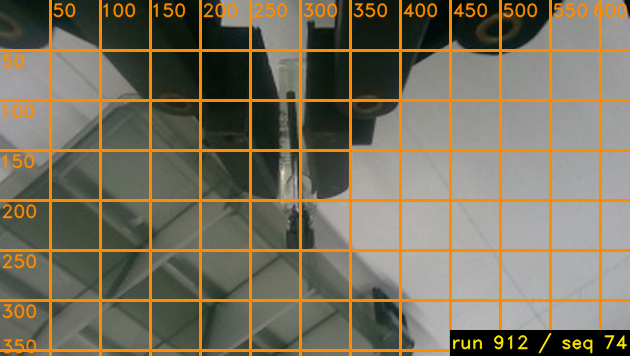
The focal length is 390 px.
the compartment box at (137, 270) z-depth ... 15.6 cm.
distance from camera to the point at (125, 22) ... 5.3 cm.
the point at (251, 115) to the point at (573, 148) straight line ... 18.3 cm.
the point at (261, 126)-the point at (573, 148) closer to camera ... The point at (261, 126).
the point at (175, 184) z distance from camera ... 17.9 cm.
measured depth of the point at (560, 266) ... 21.8 cm.
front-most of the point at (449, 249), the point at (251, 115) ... The point at (251, 115).
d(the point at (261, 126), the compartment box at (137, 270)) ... 10.6 cm.
